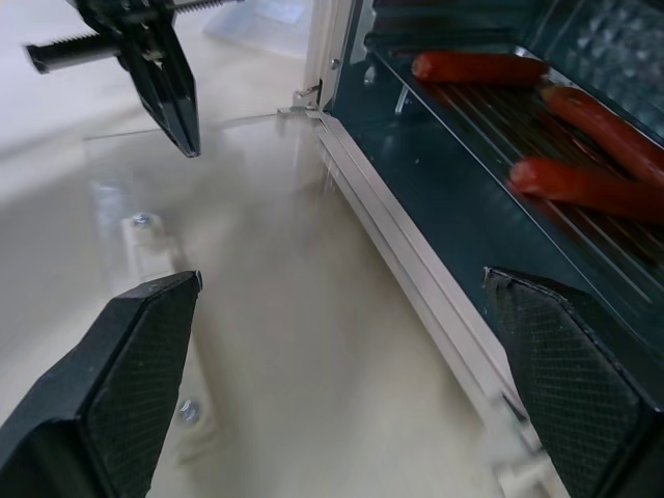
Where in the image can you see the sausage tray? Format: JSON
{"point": [541, 134]}
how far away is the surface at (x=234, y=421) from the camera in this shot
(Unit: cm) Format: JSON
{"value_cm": 19.2}
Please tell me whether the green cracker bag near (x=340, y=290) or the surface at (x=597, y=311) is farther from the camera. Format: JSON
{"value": null}
